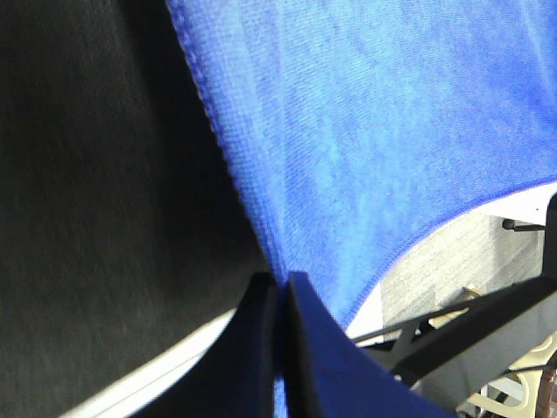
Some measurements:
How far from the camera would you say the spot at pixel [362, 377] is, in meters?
Approximately 0.071 meters.

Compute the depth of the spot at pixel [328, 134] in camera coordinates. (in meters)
Roughly 0.194 meters from the viewpoint.

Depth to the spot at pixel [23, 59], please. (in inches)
Roughly 4.9 inches.

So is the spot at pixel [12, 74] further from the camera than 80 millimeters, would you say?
yep

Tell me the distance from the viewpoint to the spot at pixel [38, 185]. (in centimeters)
Roughly 13.6 centimeters from the viewpoint.

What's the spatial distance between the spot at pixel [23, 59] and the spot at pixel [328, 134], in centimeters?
About 11.9 centimeters, straight-line.

